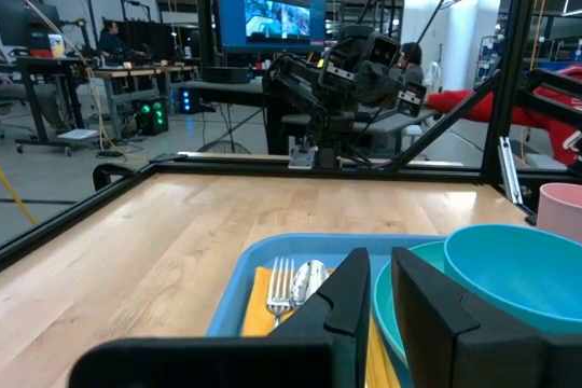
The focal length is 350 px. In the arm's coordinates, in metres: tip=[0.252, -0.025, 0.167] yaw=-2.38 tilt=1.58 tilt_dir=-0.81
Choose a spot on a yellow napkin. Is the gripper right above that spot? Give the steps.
Yellow napkin: pixel (258, 324)
Going straight down, the gripper lands: below the image
Error right in the image ≈ -0.083 m
Error up in the image ≈ 0.178 m
Image right, in the arm's axes = (cos(yaw), sin(yaw)) = (cos(-2.38), sin(-2.38)) = (-0.724, -0.690)
Image up, in the arm's axes = (-sin(yaw), cos(yaw)) = (0.690, -0.724)
Move = error right × image right + error up × image up = -0.083 × (-0.724, -0.690) + 0.178 × (0.690, -0.724) = (0.183, -0.072) m
Goal = tip + move = (0.252, -0.025) + (0.183, -0.072) = (0.435, -0.097) m
Length of the move = √(0.183² + (-0.072)²) = 0.197 m
Lined up (within 0.02 m)? 0.197 ≥ 0.02, so no
